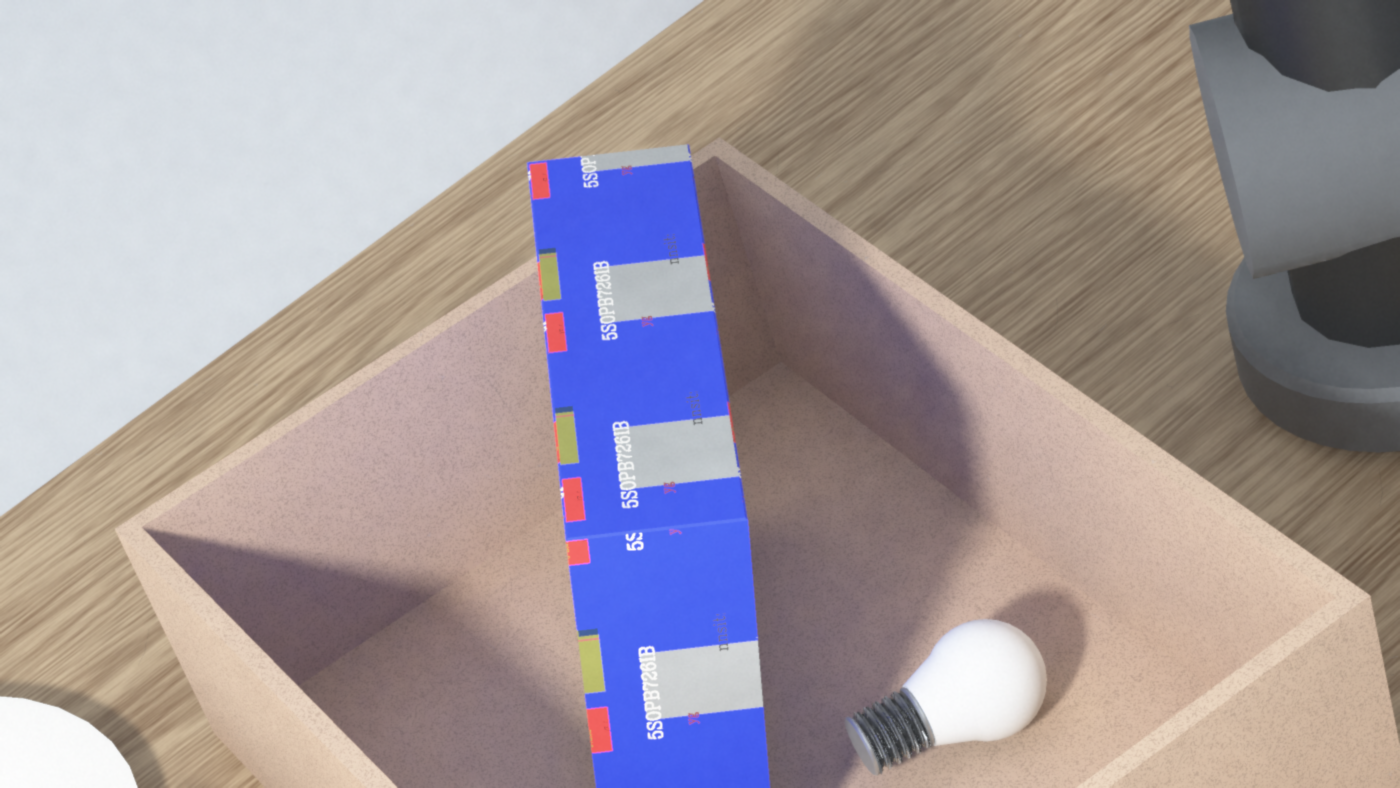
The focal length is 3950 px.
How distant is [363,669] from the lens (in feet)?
5.352

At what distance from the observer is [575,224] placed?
1.484 meters

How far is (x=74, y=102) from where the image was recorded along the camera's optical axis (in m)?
3.233

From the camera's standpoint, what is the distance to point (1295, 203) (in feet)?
4.940

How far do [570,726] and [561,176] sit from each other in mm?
226

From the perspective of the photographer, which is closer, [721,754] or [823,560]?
[721,754]

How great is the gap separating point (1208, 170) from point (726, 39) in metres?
0.275

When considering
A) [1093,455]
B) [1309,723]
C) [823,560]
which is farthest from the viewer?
[823,560]

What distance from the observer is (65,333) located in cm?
300.6

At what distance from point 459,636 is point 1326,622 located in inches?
16.51

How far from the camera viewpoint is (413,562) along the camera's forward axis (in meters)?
1.639

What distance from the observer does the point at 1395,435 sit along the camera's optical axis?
5.141 ft

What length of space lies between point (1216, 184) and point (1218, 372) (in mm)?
122

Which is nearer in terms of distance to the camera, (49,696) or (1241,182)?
(1241,182)

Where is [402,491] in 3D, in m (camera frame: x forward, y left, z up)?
(1.618, 0.122, -0.040)

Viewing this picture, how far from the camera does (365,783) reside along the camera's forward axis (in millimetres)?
1414

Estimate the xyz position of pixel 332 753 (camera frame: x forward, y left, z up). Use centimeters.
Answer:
(143.0, 13.3, -13.0)
